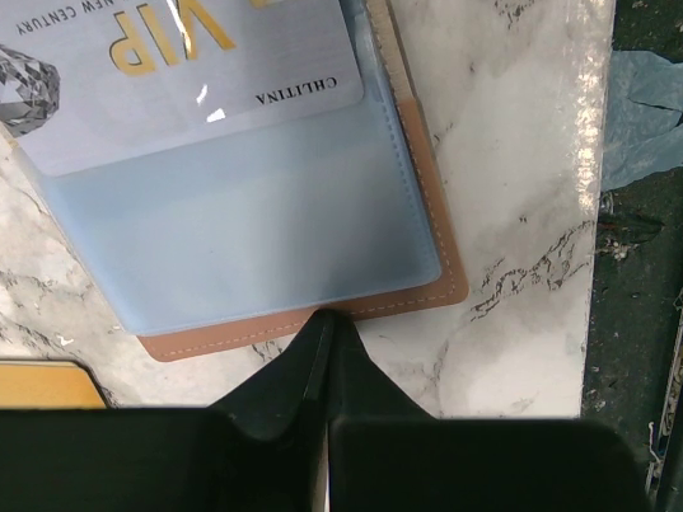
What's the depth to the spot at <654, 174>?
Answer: About 5 inches from the camera.
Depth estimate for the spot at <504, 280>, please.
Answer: 5 inches.
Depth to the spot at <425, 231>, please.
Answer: Close to 5 inches.
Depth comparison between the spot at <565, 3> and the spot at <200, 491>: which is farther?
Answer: The spot at <565, 3> is the more distant one.
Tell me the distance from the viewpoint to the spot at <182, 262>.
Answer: Looks like 5 inches.
